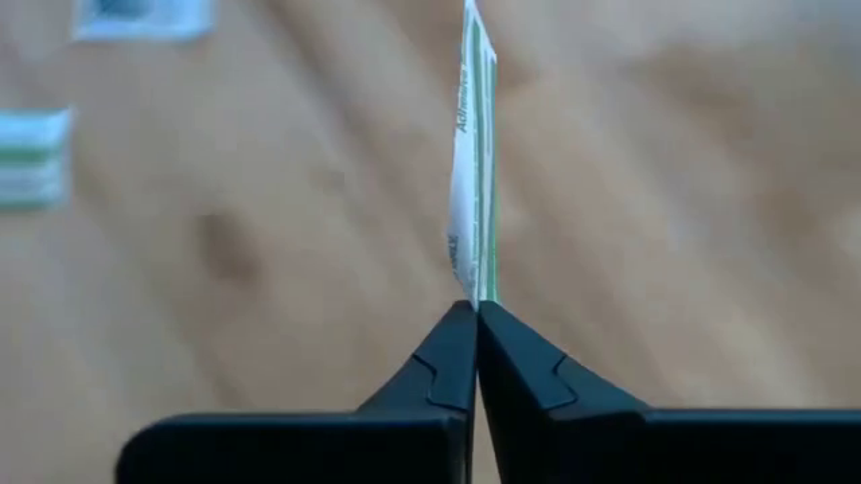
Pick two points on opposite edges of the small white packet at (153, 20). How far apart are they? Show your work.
True size ~ 5.4 cm
Opposite edges: (76, 20), (213, 20)
Apparent size = 213 - 76 = 137 px
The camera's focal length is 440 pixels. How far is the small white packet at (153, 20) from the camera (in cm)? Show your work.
Distance = focal length * true size / apparent size = 440 * 5.4 / 137 = 17.3 cm
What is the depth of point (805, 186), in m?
0.205
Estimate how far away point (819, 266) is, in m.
0.198
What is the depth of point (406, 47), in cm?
19.4
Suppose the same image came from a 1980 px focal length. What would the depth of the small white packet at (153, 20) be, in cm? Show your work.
Distance = focal length * true size / apparent size = 1980 * 5.4 / 137 = 78.0 cm
